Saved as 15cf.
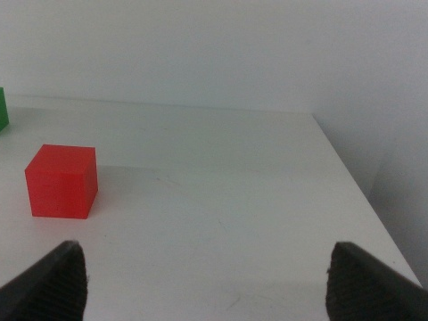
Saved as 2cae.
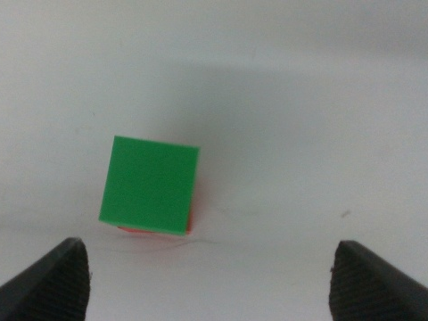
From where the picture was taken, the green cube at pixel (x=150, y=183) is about 24 centimetres away.
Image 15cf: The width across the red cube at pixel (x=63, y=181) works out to 7 centimetres.
